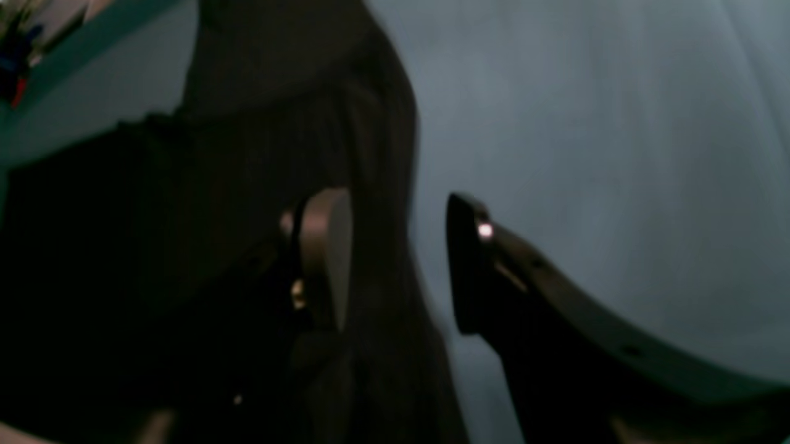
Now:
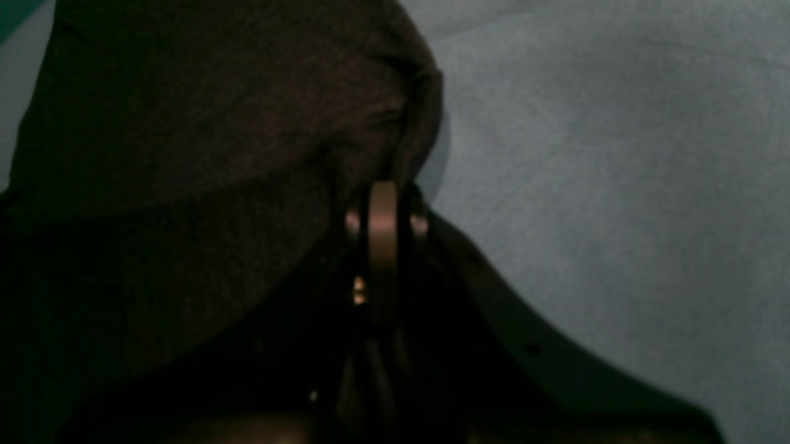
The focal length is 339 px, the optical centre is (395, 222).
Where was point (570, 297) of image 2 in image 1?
[421, 135]
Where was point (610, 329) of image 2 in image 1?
[433, 146]
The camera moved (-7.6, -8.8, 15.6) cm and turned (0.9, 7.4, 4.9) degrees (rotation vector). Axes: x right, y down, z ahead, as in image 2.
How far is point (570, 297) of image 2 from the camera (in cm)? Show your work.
Same point in image 1: (421, 135)
Lens distortion: small
With the camera's turn undone = (421, 135) rotated by (-0.9, -7.4, -4.9) degrees = (370, 141)
Shift in x = 370 - 570 = -200 px
Pixels from centre = 370 - 395 = -25 px
Depth = (focal length · move right - pixels from centre · move ahead) / shift = (339 · (-7.6) - (-25) · 15.6) / (-200) = (-2576.4 - (-390)) / (-200) = -2186.4 / (-200) = 10.9 cm
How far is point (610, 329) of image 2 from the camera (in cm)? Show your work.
Same point in image 1: (433, 146)
Lens distortion: small
With the camera's turn undone = (433, 146) rotated by (-0.9, -7.4, -4.9) degrees = (383, 151)
Shift in x = 383 - 610 = -227 px
Pixels from centre = 383 - 395 = -12 px
Depth = (focal length · move right - pixels from centre · move ahead) / shift = (339 · (-7.6) - (-12) · 15.6) / (-227) = (-2576.4 - (-187.2)) / (-227) = -2389.2 / (-227) = 10.5 cm
